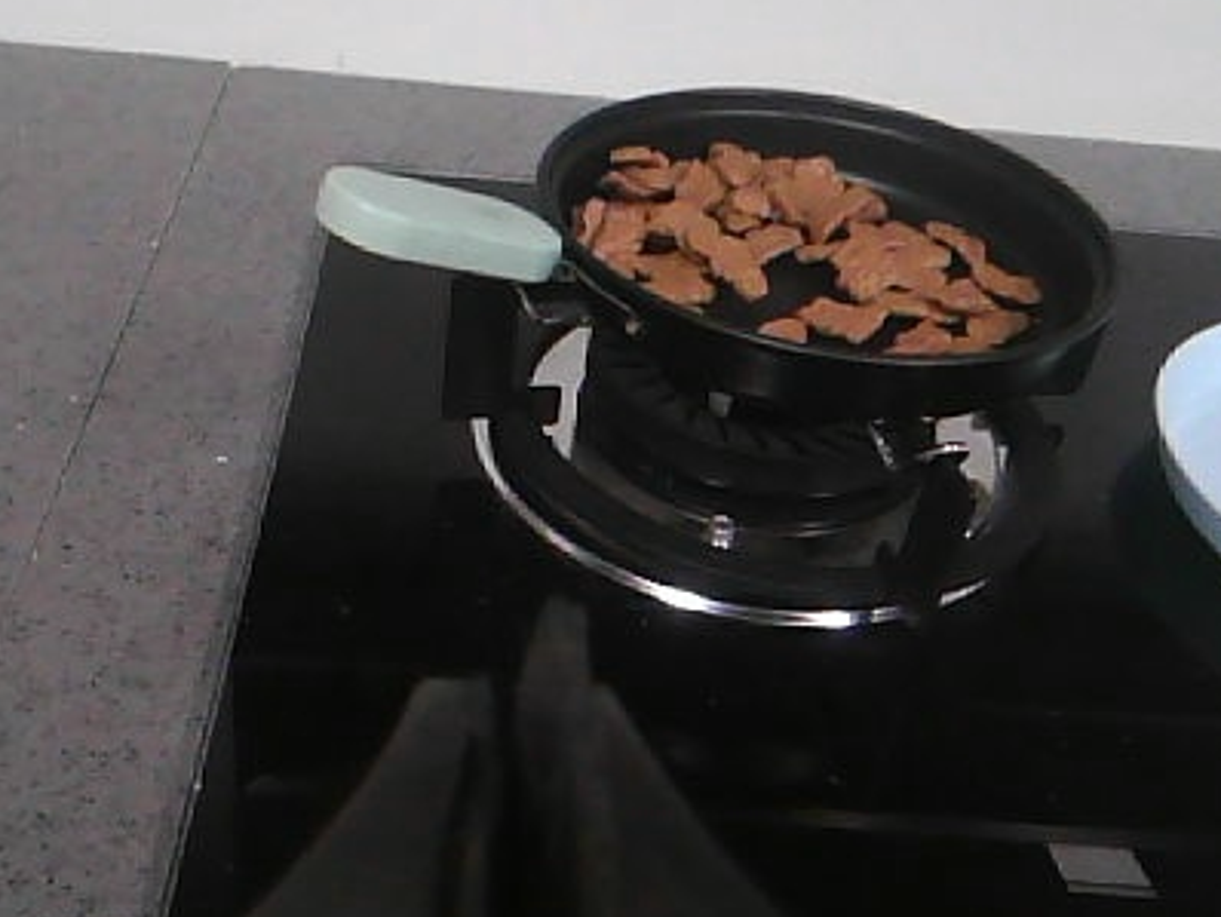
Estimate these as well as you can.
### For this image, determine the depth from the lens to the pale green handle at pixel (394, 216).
33.3 cm

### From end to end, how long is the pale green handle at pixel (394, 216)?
6.1 cm

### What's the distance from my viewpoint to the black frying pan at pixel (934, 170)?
48.1 cm

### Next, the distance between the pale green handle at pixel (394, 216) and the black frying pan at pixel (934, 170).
22.1 cm

